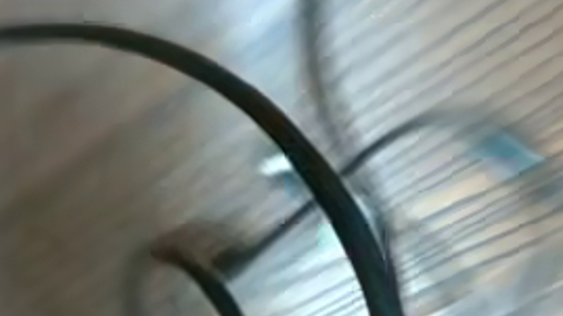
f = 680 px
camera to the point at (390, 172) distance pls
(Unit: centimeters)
About 28 cm.
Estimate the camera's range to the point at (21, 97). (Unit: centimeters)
26 cm or so.
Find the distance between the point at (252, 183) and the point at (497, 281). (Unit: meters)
Just about 0.12 m.
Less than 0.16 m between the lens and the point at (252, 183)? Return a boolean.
False
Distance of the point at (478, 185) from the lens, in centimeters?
The camera is 29 cm from the point at (478, 185).
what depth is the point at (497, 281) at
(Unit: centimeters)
Somewhere near 30 cm.
